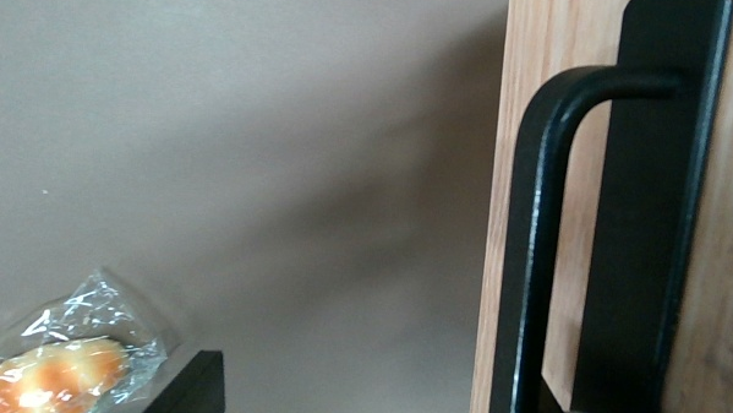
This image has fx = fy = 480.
Prompt: In image space from the wrist cam, does the gripper go up or down toward the handle bar seen at (532, 251)?
Response: up

Prompt: how far sideways is the handle bar seen at (532, 251) from the tool tip
Response: right 40 millimetres

